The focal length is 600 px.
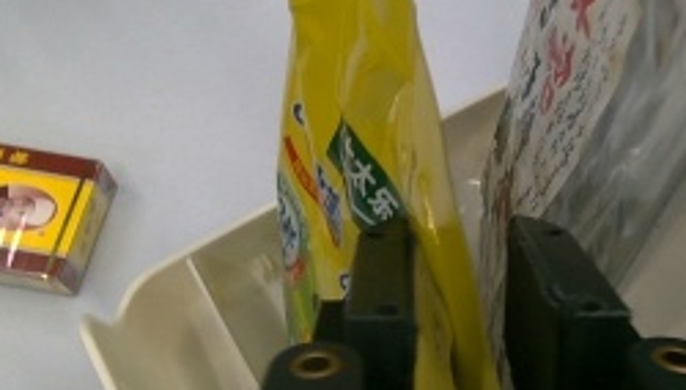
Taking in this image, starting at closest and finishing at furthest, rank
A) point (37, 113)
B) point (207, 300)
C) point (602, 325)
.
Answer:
point (602, 325) < point (207, 300) < point (37, 113)

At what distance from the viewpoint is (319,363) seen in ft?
0.23

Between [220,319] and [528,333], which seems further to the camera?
[220,319]

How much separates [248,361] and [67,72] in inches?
7.33

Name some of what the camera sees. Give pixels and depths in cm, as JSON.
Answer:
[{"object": "yellow pouch", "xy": [377, 171], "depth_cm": 9.5}]

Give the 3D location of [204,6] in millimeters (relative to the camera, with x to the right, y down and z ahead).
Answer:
(-78, -108, 359)

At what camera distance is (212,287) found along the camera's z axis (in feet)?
0.85

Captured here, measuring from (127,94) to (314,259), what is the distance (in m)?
0.20

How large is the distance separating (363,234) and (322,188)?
1.65 inches

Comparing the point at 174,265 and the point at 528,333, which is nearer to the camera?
the point at 528,333

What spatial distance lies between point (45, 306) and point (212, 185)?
92mm

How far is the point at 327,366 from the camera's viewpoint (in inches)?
2.70

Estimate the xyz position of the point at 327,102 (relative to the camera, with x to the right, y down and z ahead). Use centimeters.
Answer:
(-0.2, -1.7, 11.2)

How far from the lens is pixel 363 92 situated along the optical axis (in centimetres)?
9.1

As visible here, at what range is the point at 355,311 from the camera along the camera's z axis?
7.3 cm

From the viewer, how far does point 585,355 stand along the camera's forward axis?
71mm

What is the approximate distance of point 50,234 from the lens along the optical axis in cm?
27.2

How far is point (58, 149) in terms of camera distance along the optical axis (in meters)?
0.32
